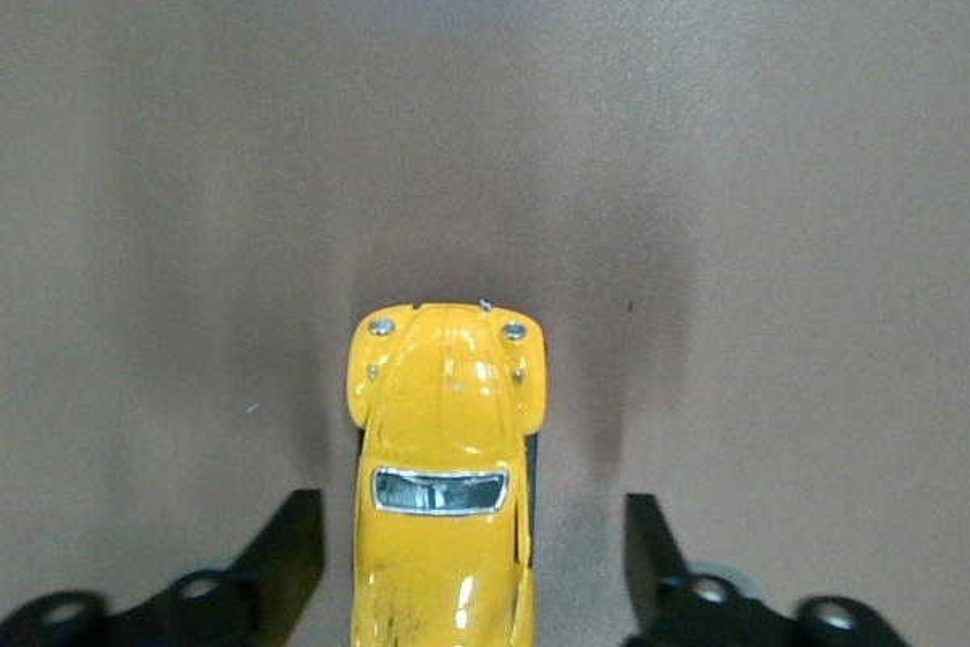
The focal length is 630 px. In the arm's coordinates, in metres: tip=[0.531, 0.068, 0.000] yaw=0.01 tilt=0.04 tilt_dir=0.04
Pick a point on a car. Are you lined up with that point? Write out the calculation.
Car: at (444, 497)
Where the gripper would land: (479, 515)
Gap right in the image: about -0.007 m
Gap up in the image: about 0.018 m
Image right, in the arm's axes = (cos(yaw), sin(yaw)) = (cos(0.01), sin(0.01)) = (1.000, 0.010)
Image up, in the arm's axes = (-sin(yaw), cos(yaw)) = (-0.010, 1.000)
Move = gap right * image right + gap up * image up = -0.007 * (1.000, 0.010) + 0.018 * (-0.010, 1.000) = (-0.007, 0.018) m
Target = tip + move = (0.531, 0.068) + (-0.007, 0.018) = (0.524, 0.086) m
Length of the move = sqrt((-0.007)^2 + 0.018^2) = 0.019 m
Lined up (within 0.02 m)? 0.019 < 0.02, so yes
